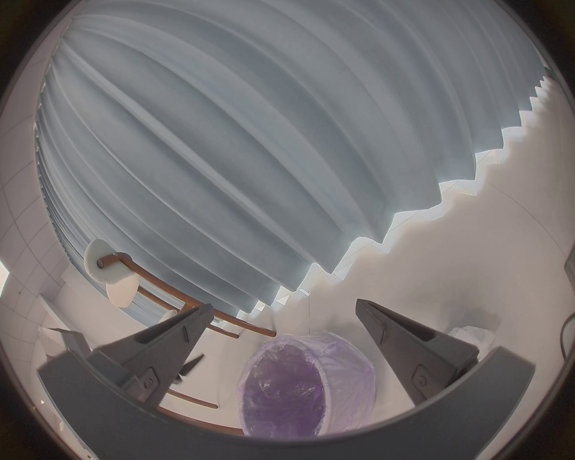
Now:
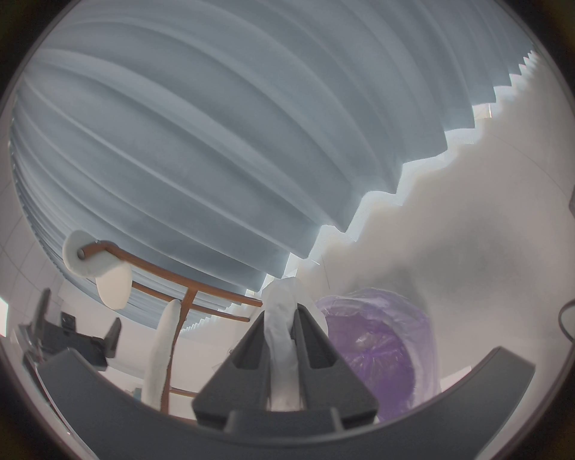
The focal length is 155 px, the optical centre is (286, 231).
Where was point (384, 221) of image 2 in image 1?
[368, 267]
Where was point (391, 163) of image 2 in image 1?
[378, 215]
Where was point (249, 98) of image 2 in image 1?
[249, 152]
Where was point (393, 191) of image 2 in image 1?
[380, 240]
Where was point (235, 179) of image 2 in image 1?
[235, 218]
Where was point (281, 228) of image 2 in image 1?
[272, 263]
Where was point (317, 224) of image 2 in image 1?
[309, 261]
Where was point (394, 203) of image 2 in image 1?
[381, 250]
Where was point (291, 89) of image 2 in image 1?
[285, 147]
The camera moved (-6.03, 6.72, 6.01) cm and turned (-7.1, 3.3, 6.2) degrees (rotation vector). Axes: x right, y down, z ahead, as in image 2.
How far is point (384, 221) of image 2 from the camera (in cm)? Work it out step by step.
In image 1: (368, 267)
Lens distortion: too large to triangulate
Depth by eye ≈ 45.0 cm
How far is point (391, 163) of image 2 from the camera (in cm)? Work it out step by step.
In image 1: (378, 215)
Lens distortion: too large to triangulate
Depth by eye ≈ 39.3 cm
